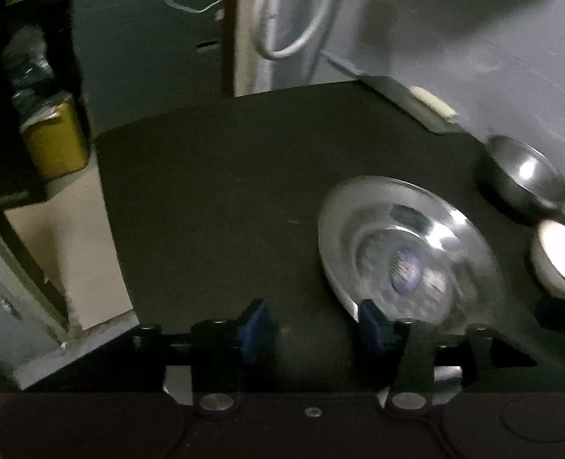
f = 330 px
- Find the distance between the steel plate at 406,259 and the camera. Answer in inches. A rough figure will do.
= 7
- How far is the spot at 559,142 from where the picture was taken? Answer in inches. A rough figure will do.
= 12
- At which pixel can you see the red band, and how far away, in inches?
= not in the image
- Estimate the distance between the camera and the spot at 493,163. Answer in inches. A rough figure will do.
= 11
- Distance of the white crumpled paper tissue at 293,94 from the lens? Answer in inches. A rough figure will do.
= no white crumpled paper tissue in this image
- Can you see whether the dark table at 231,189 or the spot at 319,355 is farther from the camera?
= dark table at 231,189
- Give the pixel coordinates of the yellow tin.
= 57,141
